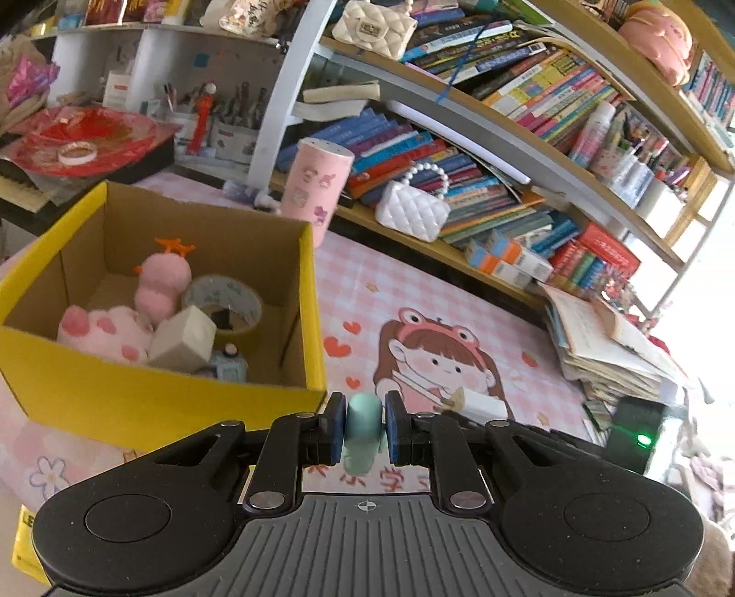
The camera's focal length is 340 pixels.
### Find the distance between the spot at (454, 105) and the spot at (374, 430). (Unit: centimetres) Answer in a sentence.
The real-world distance between the spot at (454, 105) and the spot at (374, 430) is approximately 65 cm.

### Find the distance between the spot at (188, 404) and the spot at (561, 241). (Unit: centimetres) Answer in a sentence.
The real-world distance between the spot at (188, 404) and the spot at (561, 241) is approximately 75 cm.

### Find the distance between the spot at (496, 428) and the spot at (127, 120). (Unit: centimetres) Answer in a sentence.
The real-world distance between the spot at (496, 428) and the spot at (127, 120) is approximately 81 cm.

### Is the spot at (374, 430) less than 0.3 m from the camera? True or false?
True

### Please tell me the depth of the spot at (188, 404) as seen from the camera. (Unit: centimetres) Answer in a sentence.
Seen from the camera, the spot at (188, 404) lies at a depth of 17 cm.

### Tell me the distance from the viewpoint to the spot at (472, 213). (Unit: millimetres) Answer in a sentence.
The depth of the spot at (472, 213) is 649 mm.

